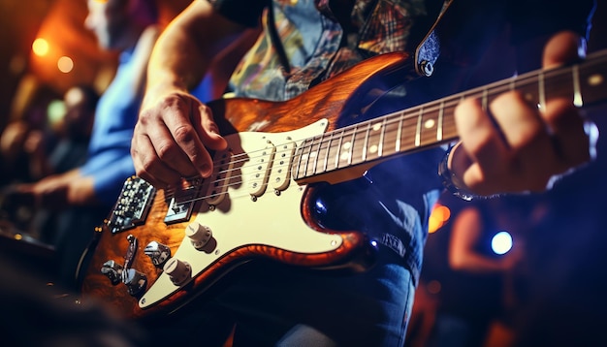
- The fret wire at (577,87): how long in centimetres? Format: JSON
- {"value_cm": 4.5}
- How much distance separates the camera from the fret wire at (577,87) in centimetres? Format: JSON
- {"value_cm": 52.8}
